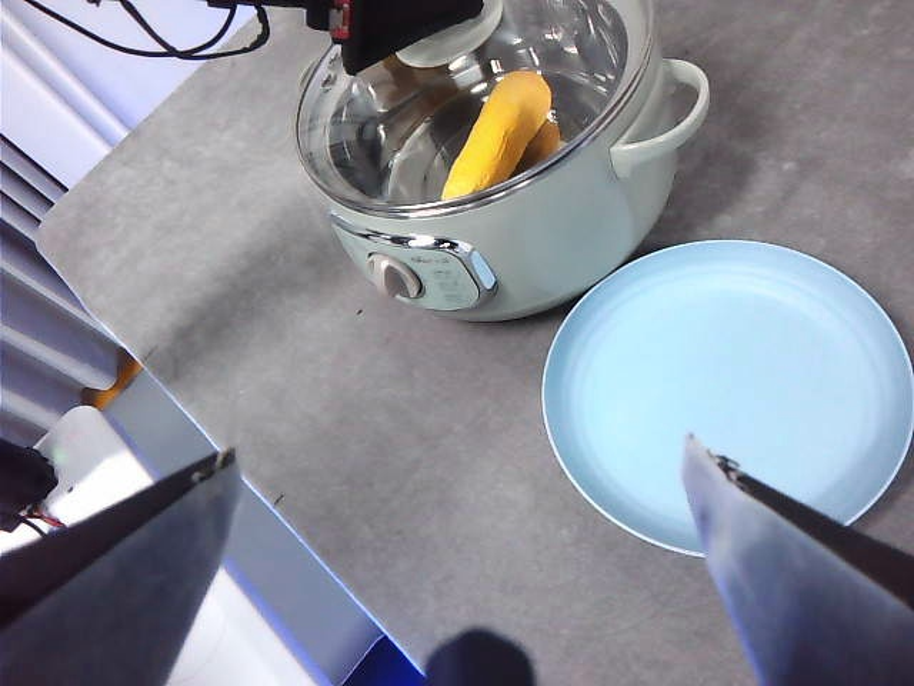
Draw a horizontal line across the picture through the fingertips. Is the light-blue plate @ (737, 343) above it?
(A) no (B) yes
B
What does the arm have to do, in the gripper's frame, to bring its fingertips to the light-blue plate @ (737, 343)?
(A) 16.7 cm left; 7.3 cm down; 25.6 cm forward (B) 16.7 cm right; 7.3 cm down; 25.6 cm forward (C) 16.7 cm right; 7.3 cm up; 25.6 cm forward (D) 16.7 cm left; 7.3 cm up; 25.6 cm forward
B
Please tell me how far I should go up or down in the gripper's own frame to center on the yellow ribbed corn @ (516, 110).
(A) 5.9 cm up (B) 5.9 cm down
A
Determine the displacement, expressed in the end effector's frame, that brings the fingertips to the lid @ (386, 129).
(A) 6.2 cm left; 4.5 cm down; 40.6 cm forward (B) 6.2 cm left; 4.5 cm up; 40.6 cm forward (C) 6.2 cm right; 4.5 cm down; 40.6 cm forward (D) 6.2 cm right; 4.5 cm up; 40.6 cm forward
B
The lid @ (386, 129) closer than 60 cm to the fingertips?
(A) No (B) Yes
B
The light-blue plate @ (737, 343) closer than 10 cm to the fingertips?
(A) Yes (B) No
B
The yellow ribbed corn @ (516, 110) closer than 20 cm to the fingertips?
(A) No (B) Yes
A
